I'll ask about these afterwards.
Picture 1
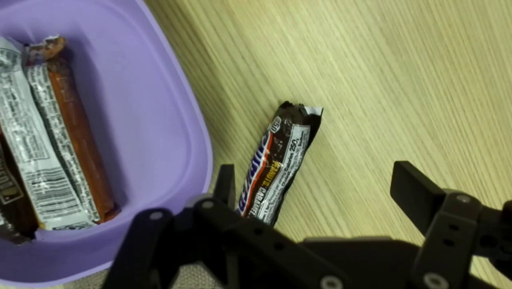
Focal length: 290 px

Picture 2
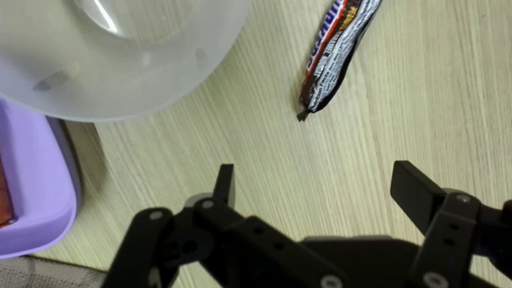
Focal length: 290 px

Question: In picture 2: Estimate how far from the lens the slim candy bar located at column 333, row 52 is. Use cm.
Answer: 22.8 centimetres

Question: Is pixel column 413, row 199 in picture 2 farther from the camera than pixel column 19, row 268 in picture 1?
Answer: no

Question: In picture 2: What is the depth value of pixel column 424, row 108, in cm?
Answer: 27.2 centimetres

